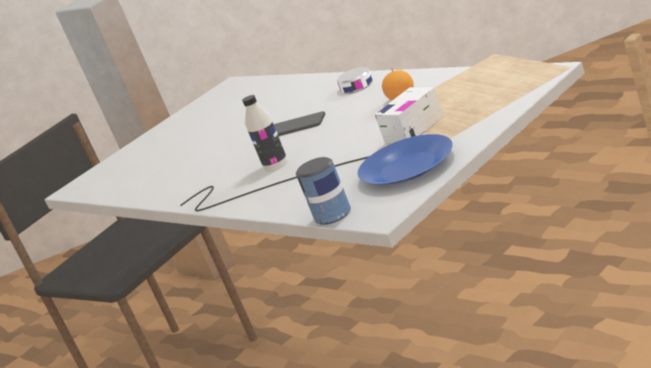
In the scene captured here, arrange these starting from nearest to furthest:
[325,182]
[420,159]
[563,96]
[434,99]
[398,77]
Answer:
1. [325,182]
2. [420,159]
3. [434,99]
4. [398,77]
5. [563,96]

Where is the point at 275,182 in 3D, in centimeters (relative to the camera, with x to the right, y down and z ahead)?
(-10.7, -0.2, 235.6)

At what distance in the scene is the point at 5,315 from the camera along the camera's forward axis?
450.0 cm

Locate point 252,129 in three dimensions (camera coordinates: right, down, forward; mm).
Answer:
(-158, -117, 2386)

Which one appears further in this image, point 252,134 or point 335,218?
point 252,134

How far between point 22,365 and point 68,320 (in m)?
0.278

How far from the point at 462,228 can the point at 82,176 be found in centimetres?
144.0

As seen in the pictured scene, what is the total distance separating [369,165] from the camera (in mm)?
2218

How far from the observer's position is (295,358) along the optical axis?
3409 millimetres

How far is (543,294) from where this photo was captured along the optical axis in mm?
3242

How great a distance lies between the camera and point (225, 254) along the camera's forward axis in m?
4.127

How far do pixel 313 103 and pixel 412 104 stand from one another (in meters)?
0.492

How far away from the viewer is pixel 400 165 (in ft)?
7.202

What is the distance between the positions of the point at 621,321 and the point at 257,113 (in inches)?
48.86

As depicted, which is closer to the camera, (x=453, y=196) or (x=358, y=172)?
(x=358, y=172)

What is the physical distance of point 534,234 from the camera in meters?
3.571

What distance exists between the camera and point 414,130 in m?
2.293
